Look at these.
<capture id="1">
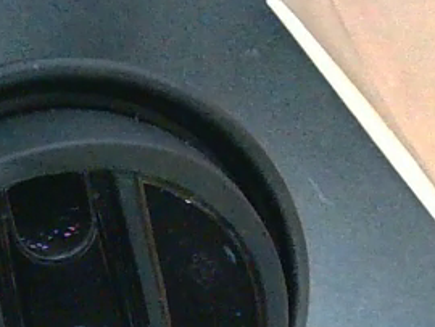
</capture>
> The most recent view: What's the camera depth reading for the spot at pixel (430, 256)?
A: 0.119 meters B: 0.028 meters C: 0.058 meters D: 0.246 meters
D
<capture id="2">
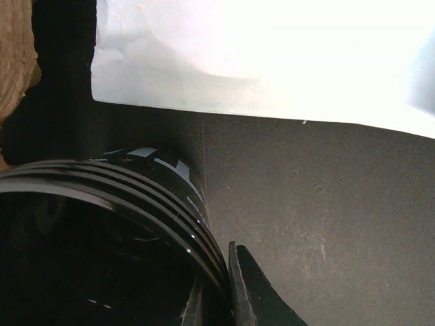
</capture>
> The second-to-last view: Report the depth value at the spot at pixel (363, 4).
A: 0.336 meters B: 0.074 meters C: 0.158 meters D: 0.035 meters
C
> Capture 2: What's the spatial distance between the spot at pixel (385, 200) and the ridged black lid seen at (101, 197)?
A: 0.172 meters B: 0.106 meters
A
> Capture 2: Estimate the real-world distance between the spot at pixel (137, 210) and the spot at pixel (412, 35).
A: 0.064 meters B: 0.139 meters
B
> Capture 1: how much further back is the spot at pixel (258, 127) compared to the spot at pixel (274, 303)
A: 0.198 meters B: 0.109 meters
B
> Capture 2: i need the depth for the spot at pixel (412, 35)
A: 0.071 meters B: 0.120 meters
B
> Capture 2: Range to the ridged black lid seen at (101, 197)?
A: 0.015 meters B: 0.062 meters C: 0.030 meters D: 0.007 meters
B
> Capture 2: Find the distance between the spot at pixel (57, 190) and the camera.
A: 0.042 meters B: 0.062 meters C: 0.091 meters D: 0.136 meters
B
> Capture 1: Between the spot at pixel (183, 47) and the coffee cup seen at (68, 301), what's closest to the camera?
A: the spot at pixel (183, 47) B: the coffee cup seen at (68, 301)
B
